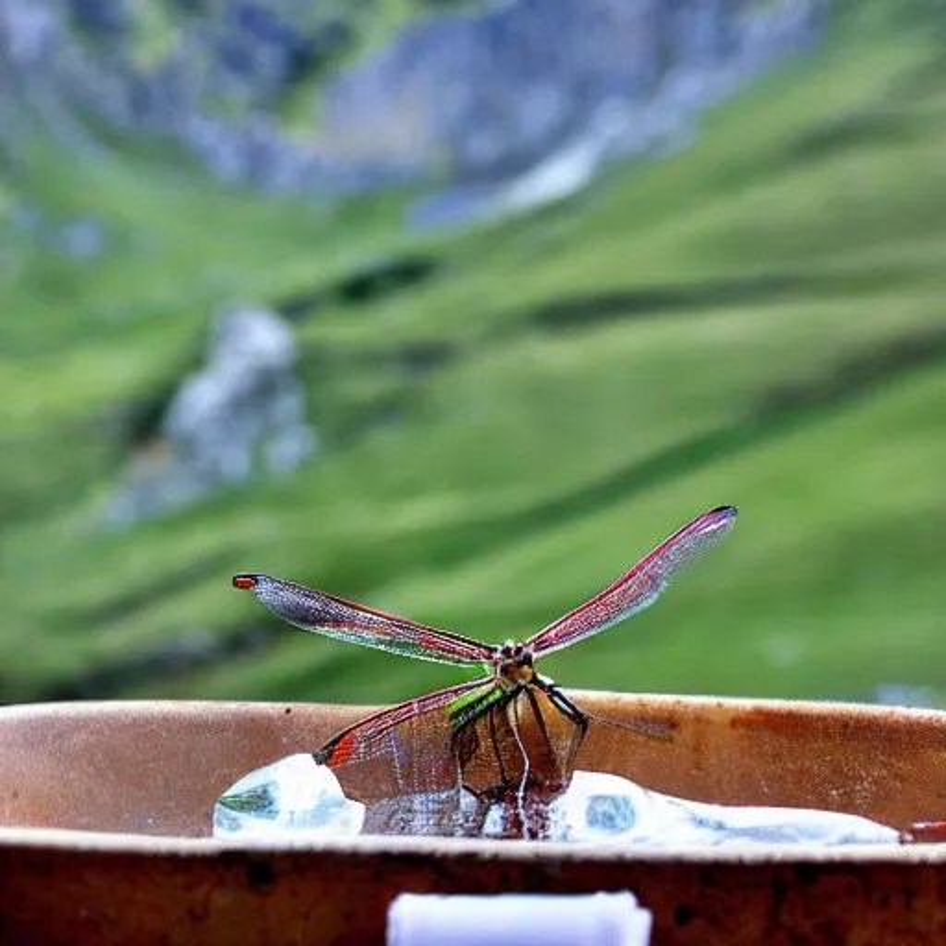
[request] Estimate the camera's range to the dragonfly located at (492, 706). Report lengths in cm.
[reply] 27.5 centimetres.
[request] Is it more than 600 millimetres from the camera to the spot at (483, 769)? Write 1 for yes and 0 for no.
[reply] 0
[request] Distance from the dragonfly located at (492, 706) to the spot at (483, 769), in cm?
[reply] 0.9 centimetres.
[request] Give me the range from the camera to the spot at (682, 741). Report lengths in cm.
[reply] 27.6 centimetres.
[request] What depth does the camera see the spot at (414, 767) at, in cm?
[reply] 27.7 centimetres.
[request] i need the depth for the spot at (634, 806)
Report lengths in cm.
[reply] 26.2 centimetres.
